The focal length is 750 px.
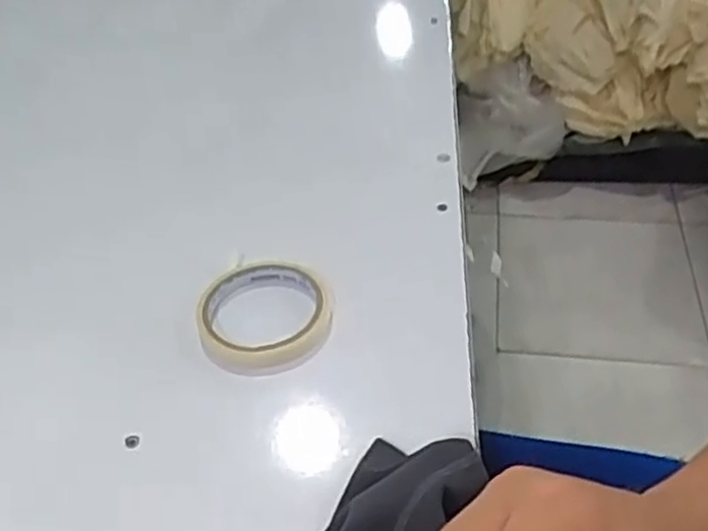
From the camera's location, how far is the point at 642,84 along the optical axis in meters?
1.637

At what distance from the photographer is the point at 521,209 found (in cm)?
172.6

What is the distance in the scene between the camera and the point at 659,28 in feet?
4.809

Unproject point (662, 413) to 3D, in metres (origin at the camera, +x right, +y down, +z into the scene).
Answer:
(0.568, 0.272, 1.381)

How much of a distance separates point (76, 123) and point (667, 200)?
1268 millimetres

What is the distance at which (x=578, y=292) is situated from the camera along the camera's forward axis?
1653mm

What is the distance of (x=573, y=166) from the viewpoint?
1.739 meters

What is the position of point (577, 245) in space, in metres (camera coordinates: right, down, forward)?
(0.502, -0.045, 1.689)

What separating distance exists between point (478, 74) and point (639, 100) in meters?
0.368

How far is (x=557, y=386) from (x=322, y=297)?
0.985 m

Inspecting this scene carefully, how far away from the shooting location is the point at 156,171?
142.8 centimetres

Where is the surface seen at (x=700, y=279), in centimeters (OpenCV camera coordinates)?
(71.7, 2.8, 155.5)

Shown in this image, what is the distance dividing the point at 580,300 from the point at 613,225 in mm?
197

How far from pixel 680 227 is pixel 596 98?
345mm

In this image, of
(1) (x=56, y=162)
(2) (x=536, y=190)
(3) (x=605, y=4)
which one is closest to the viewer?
(1) (x=56, y=162)

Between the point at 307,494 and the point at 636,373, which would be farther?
the point at 307,494

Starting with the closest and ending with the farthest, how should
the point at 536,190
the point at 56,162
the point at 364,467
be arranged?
the point at 364,467 → the point at 56,162 → the point at 536,190

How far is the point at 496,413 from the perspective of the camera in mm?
1389

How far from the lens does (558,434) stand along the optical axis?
137.2 cm

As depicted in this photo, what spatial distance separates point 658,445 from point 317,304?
104.3cm

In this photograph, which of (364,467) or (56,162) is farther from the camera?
(56,162)

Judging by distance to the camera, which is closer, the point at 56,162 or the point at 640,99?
the point at 56,162

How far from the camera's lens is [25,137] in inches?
51.99
